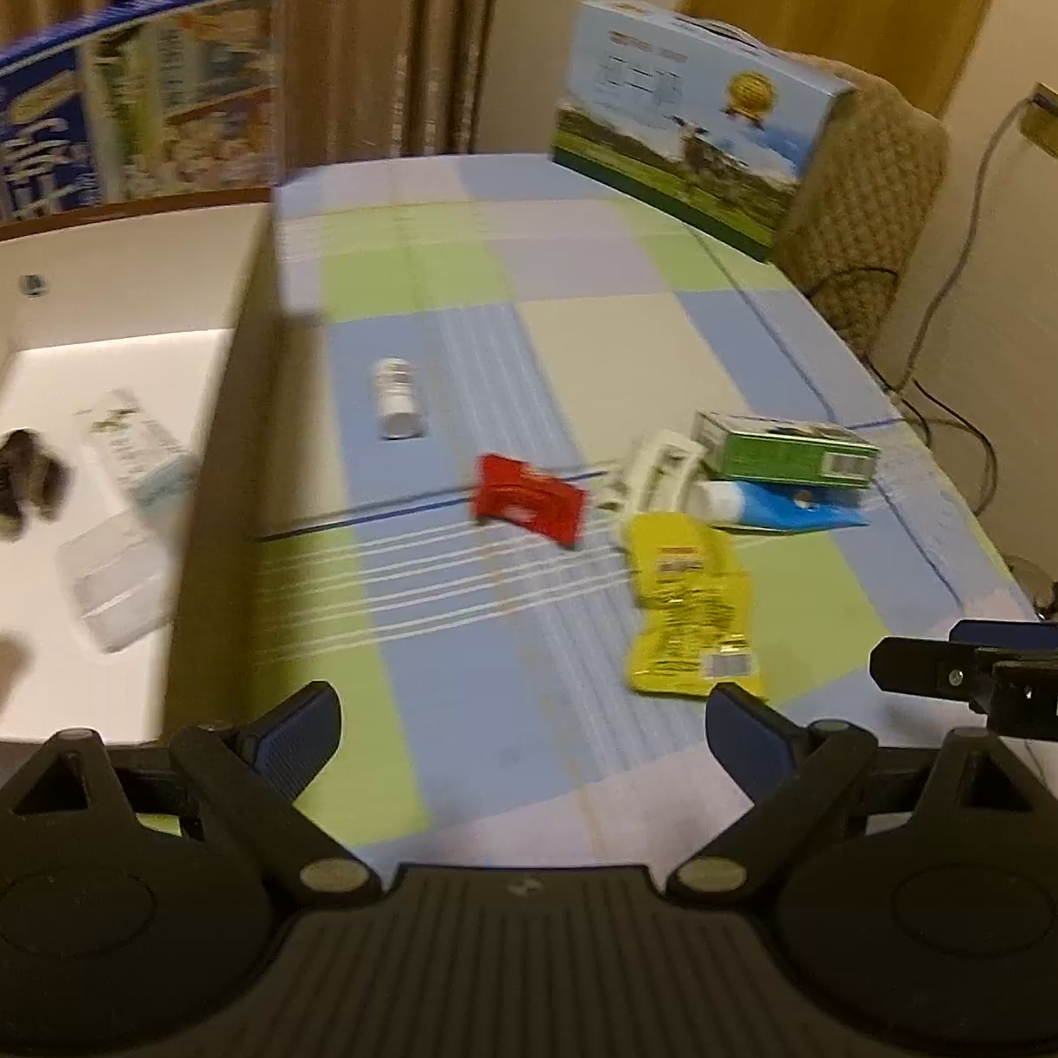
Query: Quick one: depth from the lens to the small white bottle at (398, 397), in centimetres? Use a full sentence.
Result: The range from the camera to the small white bottle at (398, 397) is 36.9 centimetres.
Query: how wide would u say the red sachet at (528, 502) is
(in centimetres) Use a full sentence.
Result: A grasp on the red sachet at (528, 502) requires a jaw opening of about 3.2 centimetres.
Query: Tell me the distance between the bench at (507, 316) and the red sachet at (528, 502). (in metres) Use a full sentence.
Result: The segment joining the bench at (507, 316) and the red sachet at (528, 502) has a length of 0.183 metres.
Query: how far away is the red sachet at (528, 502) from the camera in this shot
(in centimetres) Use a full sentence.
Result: The red sachet at (528, 502) lies at roughly 35.2 centimetres from the camera.
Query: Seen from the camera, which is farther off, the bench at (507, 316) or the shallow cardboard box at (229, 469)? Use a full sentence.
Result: Comparing how far the bench at (507, 316) and the shallow cardboard box at (229, 469) are from the camera, the farther is the bench.
